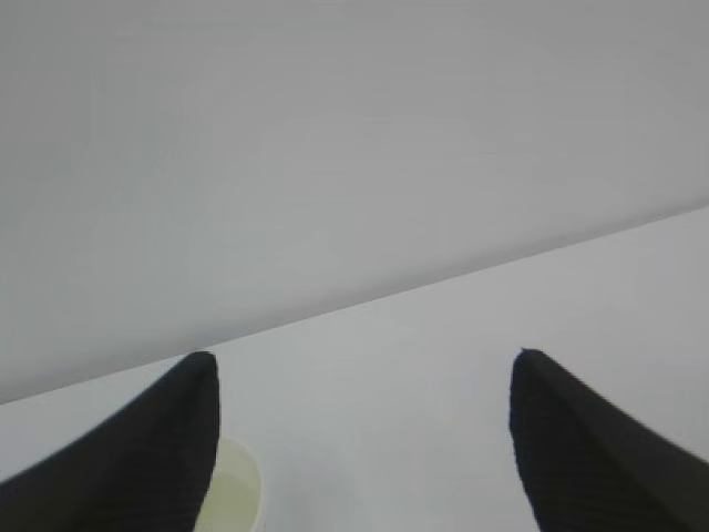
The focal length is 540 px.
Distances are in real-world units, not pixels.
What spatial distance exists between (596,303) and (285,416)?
280 millimetres

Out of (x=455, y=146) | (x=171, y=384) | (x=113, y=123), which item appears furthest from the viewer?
(x=455, y=146)

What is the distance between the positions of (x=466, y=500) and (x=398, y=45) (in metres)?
0.317

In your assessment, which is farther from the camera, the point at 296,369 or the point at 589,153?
the point at 589,153

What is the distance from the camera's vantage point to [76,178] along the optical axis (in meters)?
0.383

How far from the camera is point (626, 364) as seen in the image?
0.403 meters

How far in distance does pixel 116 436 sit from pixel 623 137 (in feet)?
1.834

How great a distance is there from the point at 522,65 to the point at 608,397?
271mm

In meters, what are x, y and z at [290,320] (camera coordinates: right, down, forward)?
(-0.059, 0.068, 0.505)

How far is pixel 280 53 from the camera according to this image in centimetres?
39.0

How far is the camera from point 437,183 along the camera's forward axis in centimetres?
48.7

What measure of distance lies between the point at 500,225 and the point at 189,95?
1.028ft

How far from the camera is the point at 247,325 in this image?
1.608ft

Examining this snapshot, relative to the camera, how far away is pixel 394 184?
0.472 meters

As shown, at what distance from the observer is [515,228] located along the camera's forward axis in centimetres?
54.7

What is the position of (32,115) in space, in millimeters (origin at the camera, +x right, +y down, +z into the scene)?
(-209, -86, 357)

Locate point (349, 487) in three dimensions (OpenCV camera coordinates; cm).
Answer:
(-0.3, 14.3, 32.9)

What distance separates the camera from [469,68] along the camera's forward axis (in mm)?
445

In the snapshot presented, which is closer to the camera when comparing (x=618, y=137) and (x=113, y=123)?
(x=113, y=123)

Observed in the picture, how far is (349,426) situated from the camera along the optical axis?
370 mm

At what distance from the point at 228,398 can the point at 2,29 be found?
0.918 feet

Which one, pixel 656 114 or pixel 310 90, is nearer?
pixel 310 90

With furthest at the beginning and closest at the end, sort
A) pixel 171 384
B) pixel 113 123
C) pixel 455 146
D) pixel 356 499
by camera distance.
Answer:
pixel 455 146 → pixel 113 123 → pixel 356 499 → pixel 171 384
